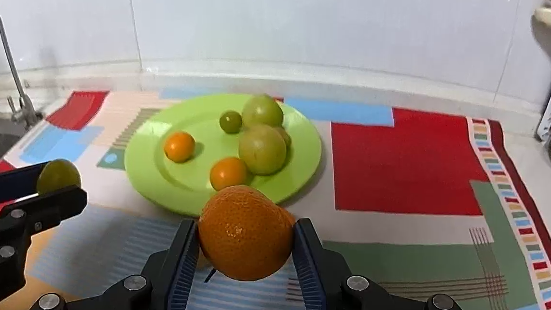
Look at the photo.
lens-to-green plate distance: 28.9 cm
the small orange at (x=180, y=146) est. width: 3.4 cm
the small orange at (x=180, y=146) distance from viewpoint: 31.2 cm
